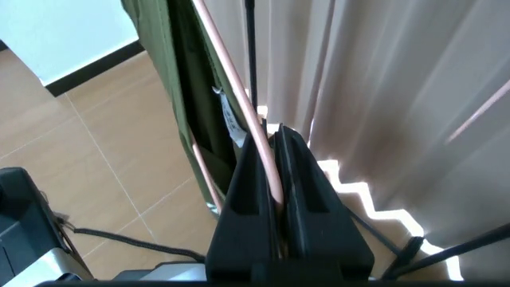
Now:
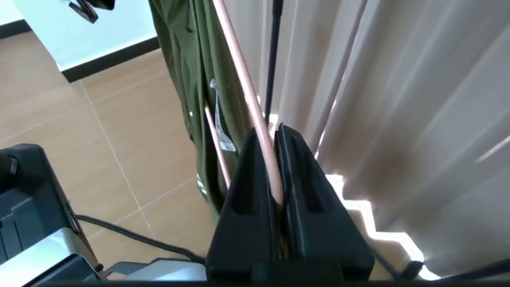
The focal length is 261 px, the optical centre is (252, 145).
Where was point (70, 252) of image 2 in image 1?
[62, 272]
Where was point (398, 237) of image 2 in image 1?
[398, 215]
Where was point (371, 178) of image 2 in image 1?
[365, 160]
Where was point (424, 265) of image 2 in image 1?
[425, 239]
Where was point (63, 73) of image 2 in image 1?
[47, 88]
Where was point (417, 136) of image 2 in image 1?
[405, 114]
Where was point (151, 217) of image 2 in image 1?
[151, 222]
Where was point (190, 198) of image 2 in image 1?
[189, 199]
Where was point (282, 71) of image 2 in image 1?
[265, 62]
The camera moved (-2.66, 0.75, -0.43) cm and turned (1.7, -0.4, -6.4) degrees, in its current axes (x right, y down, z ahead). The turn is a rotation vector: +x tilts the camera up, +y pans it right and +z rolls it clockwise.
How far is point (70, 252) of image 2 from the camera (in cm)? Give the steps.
Match in image 1: (62, 272)
Lens distortion: small
Corrected for the turn = (62, 272) rotated by (-1.7, 0.4, 6.4) degrees = (49, 259)
Parallax in x = 49 - 70 = -21 px
Pixels from centre = 49 - 252 = -203 px
Depth = (focal length · move right - pixels from centre · move ahead) / parallax = (261 · (-2.66) - (-203) · (-0.43)) / (-21) = (-694.26 - 87.29) / (-21) = -781.55 / (-21) = 37.2 cm
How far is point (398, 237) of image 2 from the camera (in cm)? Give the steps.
Match in image 1: (398, 215)
Lens distortion: small
Corrected for the turn = (398, 215) rotated by (-1.7, 0.4, 6.4) degrees = (393, 240)
Parallax in x = 393 - 398 = -5 px, too small to triangulate
Estimated depth ≈ 103.6 cm
